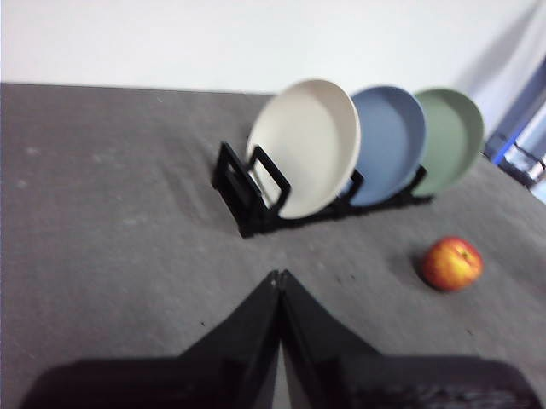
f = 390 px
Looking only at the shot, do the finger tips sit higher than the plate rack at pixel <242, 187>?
no
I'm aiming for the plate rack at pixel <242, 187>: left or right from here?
left
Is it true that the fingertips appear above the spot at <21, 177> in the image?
no
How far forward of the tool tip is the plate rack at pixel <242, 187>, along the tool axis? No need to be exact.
~41 cm
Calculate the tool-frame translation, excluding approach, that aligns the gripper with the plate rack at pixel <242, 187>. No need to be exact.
5 cm to the left; 9 cm down
